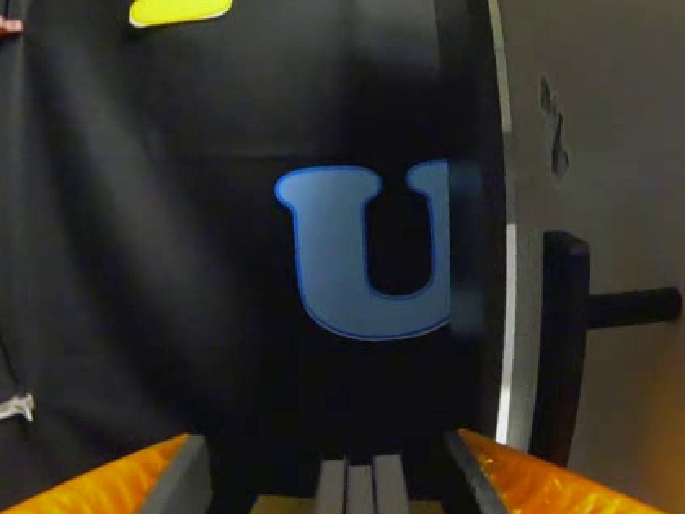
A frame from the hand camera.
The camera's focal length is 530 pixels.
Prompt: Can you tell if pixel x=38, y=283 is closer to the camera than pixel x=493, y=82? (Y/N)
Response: N

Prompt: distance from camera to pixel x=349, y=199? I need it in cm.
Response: 84.8 cm

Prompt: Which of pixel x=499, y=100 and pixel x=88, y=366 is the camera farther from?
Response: pixel x=88, y=366

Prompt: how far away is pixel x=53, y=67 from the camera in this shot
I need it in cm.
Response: 71.8 cm

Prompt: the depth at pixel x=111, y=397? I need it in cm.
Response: 79.0 cm

